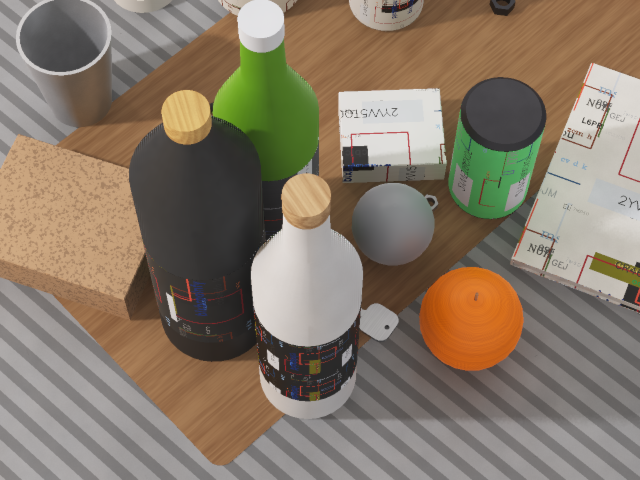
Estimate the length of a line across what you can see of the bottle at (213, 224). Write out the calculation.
Actual span ≈ 8.6 cm
Edge pixels: (140, 230), (264, 221)
Apparent span = sqrt((264 - 140)^2 + (230 - 221)^2) = 124 px
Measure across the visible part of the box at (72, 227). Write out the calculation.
Actual span ≈ 11.4 cm
Edge pixels: (51, 293), (96, 159)
Apparent span = sqrt((96 - 51)^2 + (293 - 159)^2) = 141 px
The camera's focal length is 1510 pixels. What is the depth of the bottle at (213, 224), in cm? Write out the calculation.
Distance = focal length * actual span / apparent span = 1510 * 8.6 / 124 = 104.7 cm
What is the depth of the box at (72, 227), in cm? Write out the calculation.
Distance = focal length * actual span / apparent span = 1510 * 11.4 / 141 = 122.1 cm
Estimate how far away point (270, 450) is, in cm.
116.0
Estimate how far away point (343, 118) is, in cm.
125.7
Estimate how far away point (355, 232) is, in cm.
119.7
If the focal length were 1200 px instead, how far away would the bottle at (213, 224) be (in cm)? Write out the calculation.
Distance = focal length * actual span / apparent span = 1200 * 8.6 / 124 = 83.2 cm
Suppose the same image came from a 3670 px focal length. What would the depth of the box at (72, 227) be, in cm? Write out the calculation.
Distance = focal length * actual span / apparent span = 3670 * 11.4 / 141 = 296.7 cm
